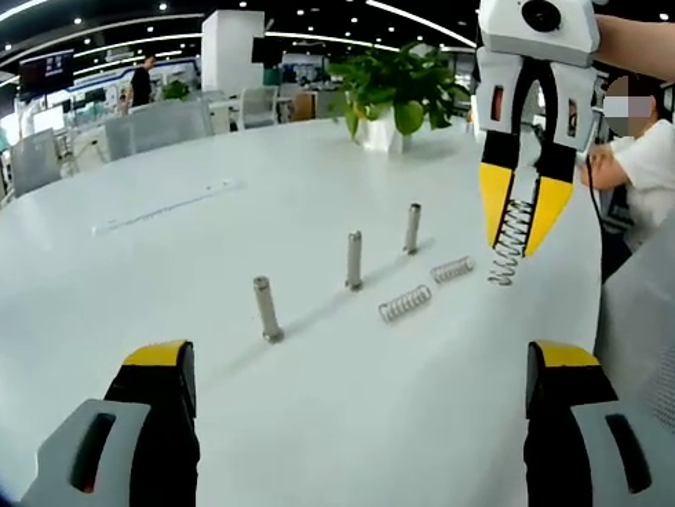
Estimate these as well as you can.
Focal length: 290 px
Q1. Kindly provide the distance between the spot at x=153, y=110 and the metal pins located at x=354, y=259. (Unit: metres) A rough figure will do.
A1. Approximately 1.05 m.

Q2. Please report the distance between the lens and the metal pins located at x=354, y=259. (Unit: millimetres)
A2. Approximately 261 mm.

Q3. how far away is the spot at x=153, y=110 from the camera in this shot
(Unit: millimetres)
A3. Approximately 837 mm.

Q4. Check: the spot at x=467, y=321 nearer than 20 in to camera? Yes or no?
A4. Yes.

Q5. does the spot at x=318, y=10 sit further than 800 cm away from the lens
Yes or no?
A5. No.

